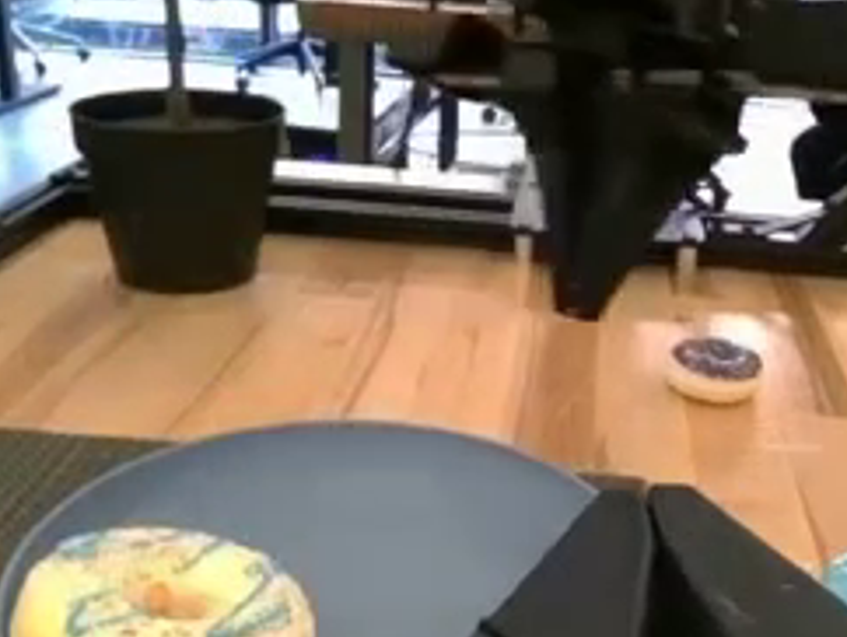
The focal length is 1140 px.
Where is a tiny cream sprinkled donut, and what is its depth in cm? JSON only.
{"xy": [708, 365], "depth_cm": 57.1}
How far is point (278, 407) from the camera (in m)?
0.521
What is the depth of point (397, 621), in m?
0.370
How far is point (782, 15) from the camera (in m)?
0.320
